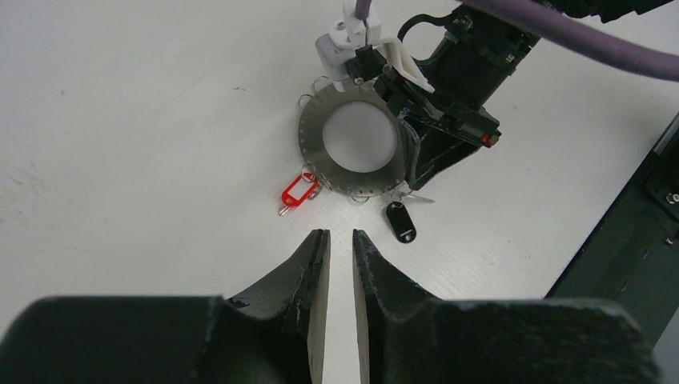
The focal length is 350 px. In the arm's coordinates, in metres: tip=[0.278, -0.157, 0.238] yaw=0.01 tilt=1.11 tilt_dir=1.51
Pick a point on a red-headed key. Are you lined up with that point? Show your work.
Red-headed key: pixel (303, 187)
Where the gripper would land if lowered straight down: (311, 259)
Gap right in the picture: about -0.010 m
Gap up in the picture: about 0.076 m
Picture right, in the arm's axes = (cos(yaw), sin(yaw)) = (cos(0.01), sin(0.01)) = (1.000, 0.010)
Picture up, in the arm's axes = (-sin(yaw), cos(yaw)) = (-0.010, 1.000)
Move = gap right * picture right + gap up * picture up = -0.010 * (1.000, 0.010) + 0.076 * (-0.010, 1.000) = (-0.011, 0.076) m
New position = tip + move = (0.278, -0.157) + (-0.011, 0.076) = (0.267, -0.081) m
Distance to move = sqrt((-0.011)^2 + 0.076^2) = 0.077 m
Lined up (within 0.02 m)? 0.077 >= 0.02, so no
